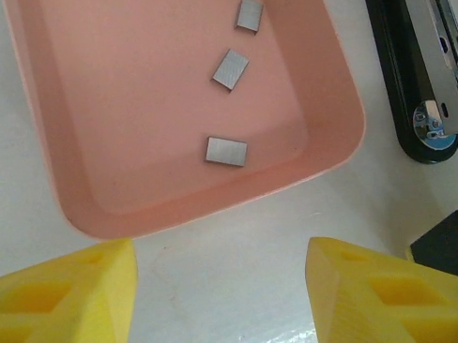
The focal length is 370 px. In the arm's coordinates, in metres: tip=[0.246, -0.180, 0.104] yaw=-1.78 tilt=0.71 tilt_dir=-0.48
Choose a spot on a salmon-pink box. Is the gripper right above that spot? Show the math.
Salmon-pink box: at (130, 73)
Going straight down, the gripper lands at: (181, 233)
Offset right in the image ~ -0.027 m
Offset up in the image ~ 0.078 m
Image right, in the arm's axes = (cos(yaw), sin(yaw)) = (cos(-1.78), sin(-1.78)) = (-0.208, -0.978)
Image up, in the arm's axes = (-sin(yaw), cos(yaw)) = (0.978, -0.208)
Move = offset right * image right + offset up * image up = -0.027 * (-0.208, -0.978) + 0.078 * (0.978, -0.208) = (0.082, 0.010) m
Goal = tip + move = (0.246, -0.180) + (0.082, 0.010) = (0.328, -0.170) m
Distance to move = sqrt(0.082**2 + 0.010**2) = 0.083 m
Lined up (within 0.02 m)? 0.083 >= 0.02, so no
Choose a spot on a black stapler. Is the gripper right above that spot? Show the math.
Black stapler: at (384, 36)
Going straight down, the gripper lands at: (181, 233)
Offset right in the image ~ 0.116 m
Offset up in the image ~ 0.107 m
Image right, in the arm's axes = (cos(yaw), sin(yaw)) = (cos(-1.78), sin(-1.78)) = (-0.208, -0.978)
Image up, in the arm's axes = (-sin(yaw), cos(yaw)) = (0.978, -0.208)
Move = offset right * image right + offset up * image up = 0.116 * (-0.208, -0.978) + 0.107 * (0.978, -0.208) = (0.081, -0.136) m
Goal = tip + move = (0.246, -0.180) + (0.081, -0.136) = (0.327, -0.316) m
Distance to move = sqrt(0.081**2 + (-0.136)**2) = 0.158 m
Lined up (within 0.02 m)? 0.158 >= 0.02, so no
